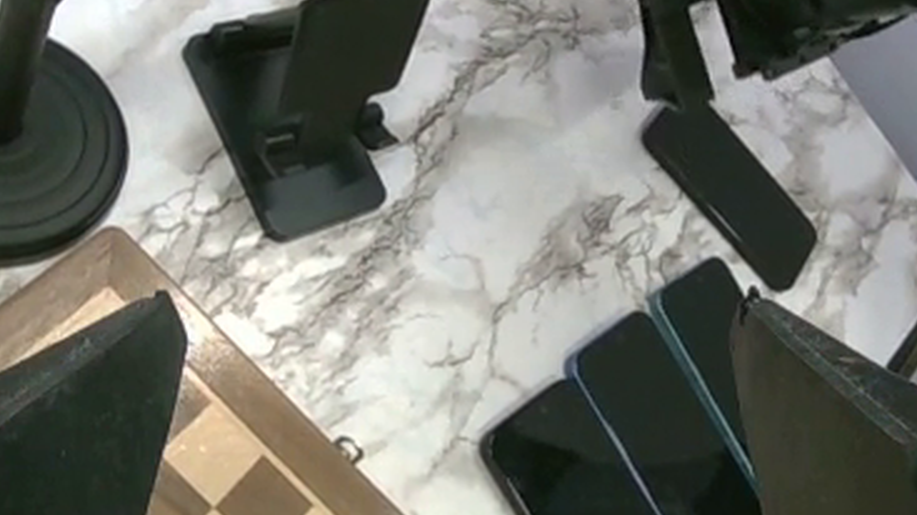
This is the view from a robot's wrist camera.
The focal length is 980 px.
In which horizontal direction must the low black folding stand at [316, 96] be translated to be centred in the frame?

right

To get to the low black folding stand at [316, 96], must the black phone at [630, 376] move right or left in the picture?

left

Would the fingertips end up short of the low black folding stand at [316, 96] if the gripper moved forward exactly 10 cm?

Yes.

